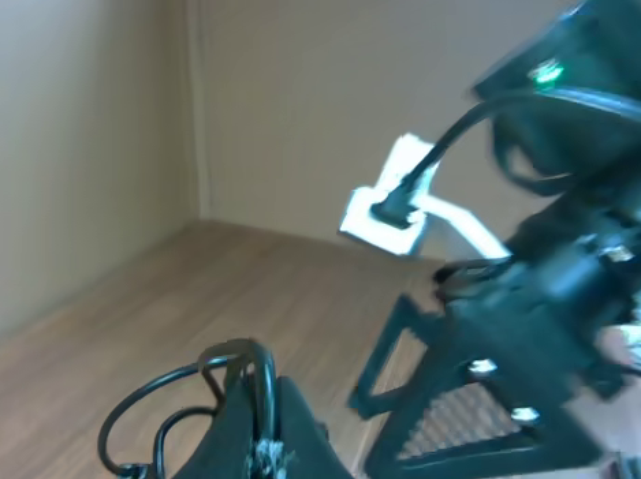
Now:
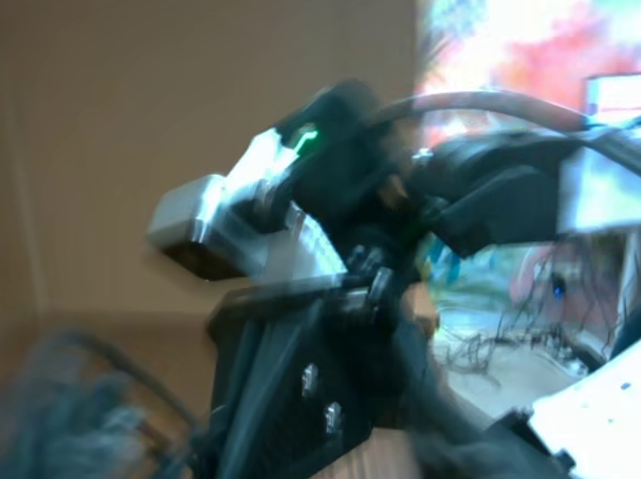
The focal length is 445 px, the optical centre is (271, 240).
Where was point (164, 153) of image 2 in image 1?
[339, 62]
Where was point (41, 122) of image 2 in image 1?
[223, 21]
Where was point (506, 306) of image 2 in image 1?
out of view
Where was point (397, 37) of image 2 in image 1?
out of view
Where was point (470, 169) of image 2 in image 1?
moved
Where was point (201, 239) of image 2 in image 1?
moved
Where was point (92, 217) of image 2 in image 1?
[258, 124]
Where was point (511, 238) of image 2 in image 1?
moved
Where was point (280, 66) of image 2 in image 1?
out of view
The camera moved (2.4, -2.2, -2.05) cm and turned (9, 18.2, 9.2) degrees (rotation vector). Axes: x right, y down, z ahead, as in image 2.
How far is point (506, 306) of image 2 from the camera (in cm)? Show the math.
Match in image 1: out of view, so can't triangulate
Estimated depth ≈ 239.3 cm
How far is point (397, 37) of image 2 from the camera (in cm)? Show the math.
Match in image 1: out of view, so can't triangulate
Estimated depth ≈ 75.8 cm
